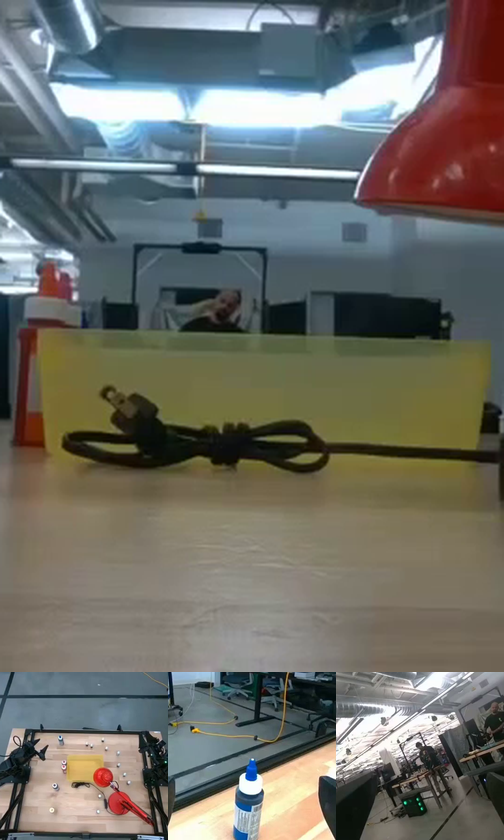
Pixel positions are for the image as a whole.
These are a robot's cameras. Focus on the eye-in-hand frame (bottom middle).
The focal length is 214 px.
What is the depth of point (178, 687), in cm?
462.7
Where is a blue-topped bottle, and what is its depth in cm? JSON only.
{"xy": [248, 802], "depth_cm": 24.7}
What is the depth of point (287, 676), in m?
2.175
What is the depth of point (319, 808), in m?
0.347
